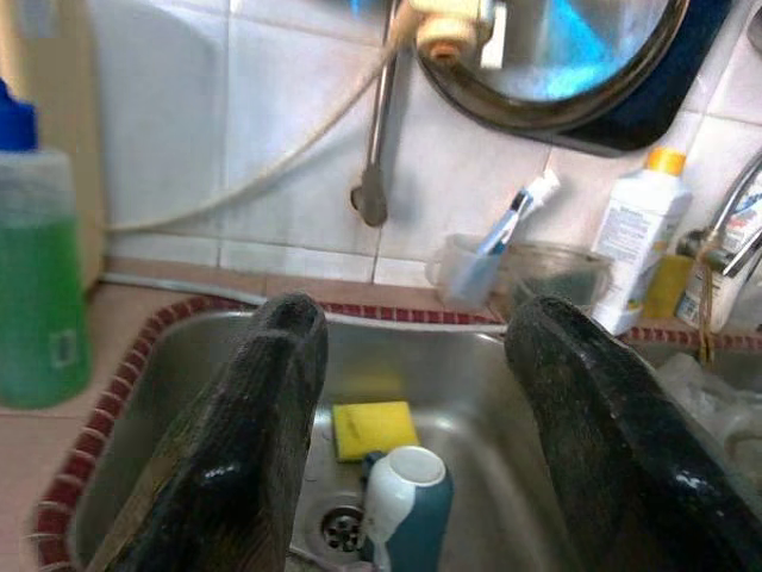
**The green soap bottle or the toothbrush: which one is nearer the camera?**
green soap bottle

**The yellow sponge or the drain: which one is nearer the camera?**
drain

**Hey, how wide's the yellow sponge? Answer in cm. Digits only.**
6.0

